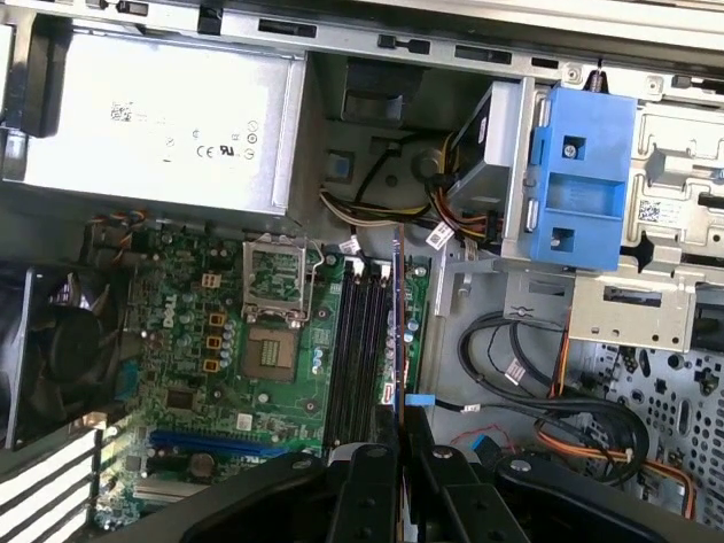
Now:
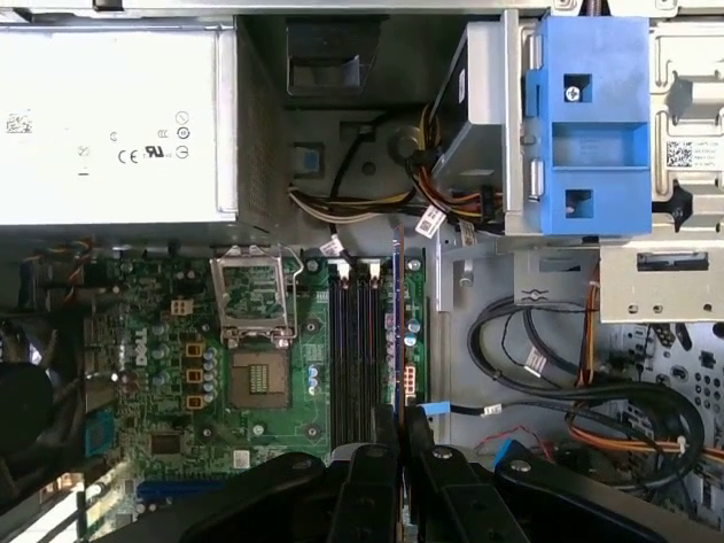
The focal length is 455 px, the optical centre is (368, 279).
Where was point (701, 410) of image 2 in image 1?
[650, 429]
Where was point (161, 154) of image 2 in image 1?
[231, 153]
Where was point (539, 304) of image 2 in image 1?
[525, 320]
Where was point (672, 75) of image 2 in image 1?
[652, 146]
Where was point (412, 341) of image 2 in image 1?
[409, 338]
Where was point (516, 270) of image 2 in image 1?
[509, 288]
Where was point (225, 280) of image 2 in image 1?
[253, 262]
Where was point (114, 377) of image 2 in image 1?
[143, 333]
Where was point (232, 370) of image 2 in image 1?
[247, 342]
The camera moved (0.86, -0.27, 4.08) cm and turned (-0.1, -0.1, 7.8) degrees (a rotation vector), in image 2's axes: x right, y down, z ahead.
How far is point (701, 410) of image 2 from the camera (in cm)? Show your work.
In image 1: (650, 429)
Lens distortion: small
With the camera's turn undone = (650, 429) rotated by (0.1, 0.1, -7.8) degrees = (669, 389)
Shift in x = 669 - 701 = -32 px
Pixels from centre = 669 - 368 = 301 px
Depth = (focal length × move right - pixels from centre × move ahead) / shift = (455 × 0.86 - 301 × 4.08) / (-32) = (391.3 - 1228.08) / (-32) = -836.78 / (-32) = 26.1 cm
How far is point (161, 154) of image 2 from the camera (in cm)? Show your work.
In image 1: (231, 153)
Lens distortion: small
With the camera's turn undone = (231, 153) rotated by (0.1, 0.1, -7.8) degrees = (216, 172)
Shift in x = 216 - 161 = 55 px
Pixels from centre = 216 - 368 = -152 px
Depth = (focal length × move right - pixels from centre × move ahead) / shift = (455 × 0.86 - (-152) × 4.08) / 55 = (391.3 - (-620.16)) / 55 = 1011.46 / 55 = 18.4 cm
